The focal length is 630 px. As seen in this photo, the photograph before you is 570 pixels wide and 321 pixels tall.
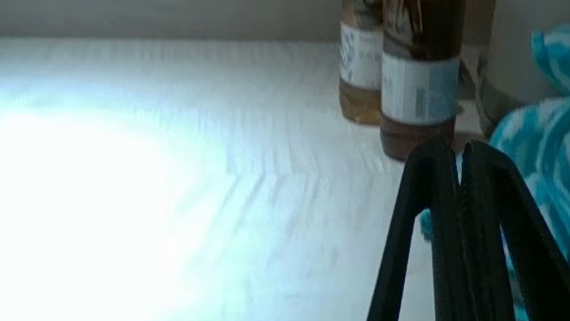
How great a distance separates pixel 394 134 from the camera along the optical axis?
0.530 metres

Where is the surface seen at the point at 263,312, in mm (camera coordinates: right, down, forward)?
(-12, 92, 388)

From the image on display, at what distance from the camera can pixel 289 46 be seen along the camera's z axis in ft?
2.625

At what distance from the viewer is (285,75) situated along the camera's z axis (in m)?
0.718

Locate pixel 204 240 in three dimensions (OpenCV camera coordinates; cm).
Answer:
(-5.4, 5.6, 45.8)

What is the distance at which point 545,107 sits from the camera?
0.396 meters

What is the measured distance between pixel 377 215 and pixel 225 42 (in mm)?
419

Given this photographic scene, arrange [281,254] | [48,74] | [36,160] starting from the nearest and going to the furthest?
[281,254]
[36,160]
[48,74]

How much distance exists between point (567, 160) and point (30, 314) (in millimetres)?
332

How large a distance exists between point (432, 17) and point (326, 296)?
0.225 metres

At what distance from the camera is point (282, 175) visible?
1.736 feet

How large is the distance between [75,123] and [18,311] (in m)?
0.258

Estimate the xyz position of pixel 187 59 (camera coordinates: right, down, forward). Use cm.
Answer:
(-10.8, -11.5, 76.7)

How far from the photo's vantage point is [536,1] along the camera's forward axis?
1.596 feet

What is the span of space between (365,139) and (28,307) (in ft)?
0.988

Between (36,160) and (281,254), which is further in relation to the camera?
(36,160)

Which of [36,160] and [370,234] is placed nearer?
[370,234]

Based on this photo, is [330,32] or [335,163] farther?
[330,32]

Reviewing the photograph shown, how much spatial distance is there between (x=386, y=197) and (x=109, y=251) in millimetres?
201

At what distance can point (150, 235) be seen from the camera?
0.467 metres

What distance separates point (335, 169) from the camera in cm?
53.5

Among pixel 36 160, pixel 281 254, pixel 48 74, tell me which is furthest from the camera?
pixel 48 74

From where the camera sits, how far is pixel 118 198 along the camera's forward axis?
512 millimetres
